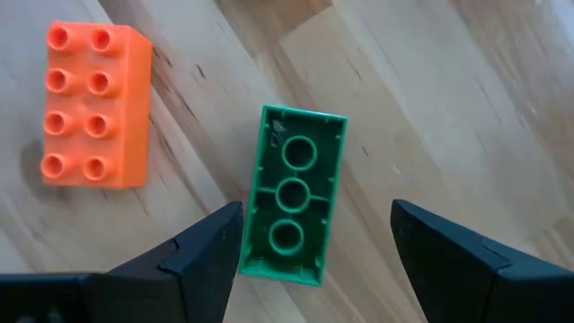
Judging by the image, how wide do you think the green block at pixel x=301, y=134 is, in centimetres?
=> 3.1
From the image, estimate how long the green block at pixel x=301, y=134 really is. I need it in centimetres.
=> 6.4
How far is the orange-yellow block at pixel x=99, y=73 from where the picture was taken, in centimetres?
=> 10.8
i need the depth for the green block at pixel x=301, y=134
I need it in centimetres.
=> 11.3
